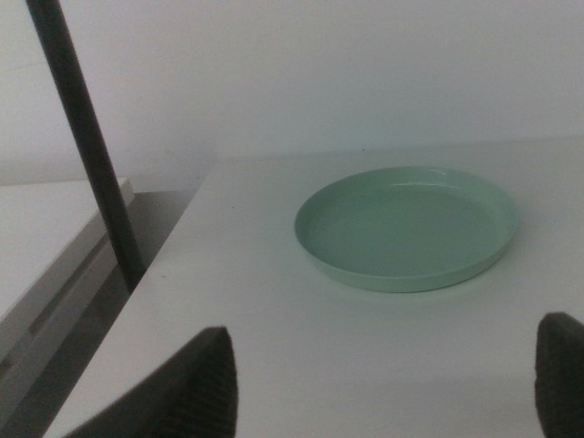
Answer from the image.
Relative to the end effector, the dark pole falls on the left.
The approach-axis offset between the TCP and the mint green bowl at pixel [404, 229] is 34.7 cm.
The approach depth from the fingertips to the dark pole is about 30.4 cm.
